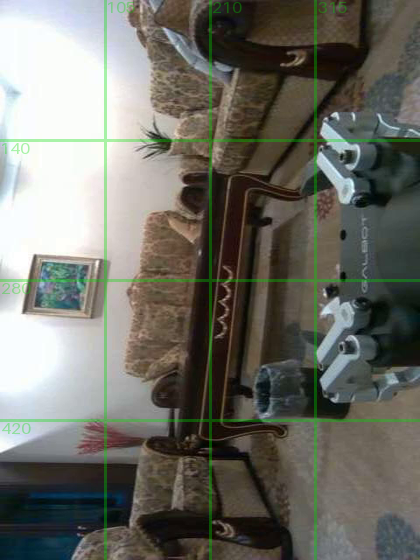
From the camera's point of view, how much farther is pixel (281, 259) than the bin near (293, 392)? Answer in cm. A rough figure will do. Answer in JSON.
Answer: {"answer_cm": 101}
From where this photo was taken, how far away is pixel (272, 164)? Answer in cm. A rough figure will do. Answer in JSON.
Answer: {"answer_cm": 241}
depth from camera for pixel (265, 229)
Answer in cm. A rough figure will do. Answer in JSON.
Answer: {"answer_cm": 264}
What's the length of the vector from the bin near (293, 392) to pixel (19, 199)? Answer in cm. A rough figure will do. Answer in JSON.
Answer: {"answer_cm": 359}
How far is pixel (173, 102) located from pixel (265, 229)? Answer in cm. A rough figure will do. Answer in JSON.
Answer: {"answer_cm": 130}
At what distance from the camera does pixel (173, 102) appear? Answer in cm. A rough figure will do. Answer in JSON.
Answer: {"answer_cm": 255}
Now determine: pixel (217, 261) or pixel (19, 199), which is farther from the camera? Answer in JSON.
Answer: {"answer": "pixel (19, 199)"}
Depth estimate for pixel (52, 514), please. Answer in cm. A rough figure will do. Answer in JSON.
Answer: {"answer_cm": 307}
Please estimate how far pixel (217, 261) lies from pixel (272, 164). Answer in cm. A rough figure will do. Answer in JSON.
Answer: {"answer_cm": 114}
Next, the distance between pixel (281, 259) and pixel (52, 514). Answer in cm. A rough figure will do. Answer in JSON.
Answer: {"answer_cm": 335}
